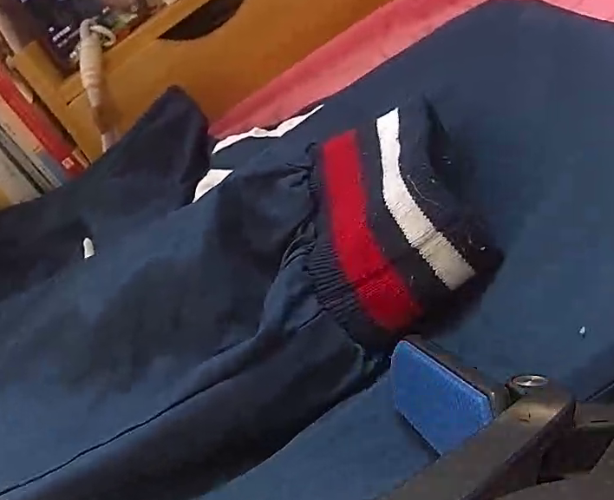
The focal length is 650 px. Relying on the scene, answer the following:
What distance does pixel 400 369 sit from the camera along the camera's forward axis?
0.138m

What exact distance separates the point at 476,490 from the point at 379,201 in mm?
118

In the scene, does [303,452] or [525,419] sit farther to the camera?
[303,452]

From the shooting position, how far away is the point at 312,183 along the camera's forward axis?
210 millimetres

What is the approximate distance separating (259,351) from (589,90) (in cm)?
11.6

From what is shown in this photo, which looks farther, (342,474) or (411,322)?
(411,322)

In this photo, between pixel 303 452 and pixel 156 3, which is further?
pixel 156 3

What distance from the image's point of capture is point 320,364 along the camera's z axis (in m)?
0.167

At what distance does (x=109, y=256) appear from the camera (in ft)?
0.850

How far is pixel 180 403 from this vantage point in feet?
0.537

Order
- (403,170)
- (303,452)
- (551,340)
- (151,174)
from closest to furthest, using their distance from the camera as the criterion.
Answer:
(551,340)
(303,452)
(403,170)
(151,174)

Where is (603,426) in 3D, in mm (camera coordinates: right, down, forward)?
(44, 26, 86)

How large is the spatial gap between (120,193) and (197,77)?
11.0 cm

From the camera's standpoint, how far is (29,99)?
15.67 inches

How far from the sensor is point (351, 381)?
0.550 ft

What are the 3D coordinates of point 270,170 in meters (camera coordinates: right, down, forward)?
(-0.012, -0.027, 0.219)

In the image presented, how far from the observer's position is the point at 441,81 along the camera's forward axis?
0.234m

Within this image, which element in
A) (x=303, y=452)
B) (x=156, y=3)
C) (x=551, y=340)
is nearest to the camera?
(x=551, y=340)

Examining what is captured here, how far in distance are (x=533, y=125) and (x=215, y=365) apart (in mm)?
113

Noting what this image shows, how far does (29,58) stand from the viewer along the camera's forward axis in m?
0.389

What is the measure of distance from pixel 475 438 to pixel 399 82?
19.4cm

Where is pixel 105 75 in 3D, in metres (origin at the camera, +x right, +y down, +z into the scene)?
(-0.127, -0.111, 0.390)

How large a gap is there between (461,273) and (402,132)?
54 millimetres
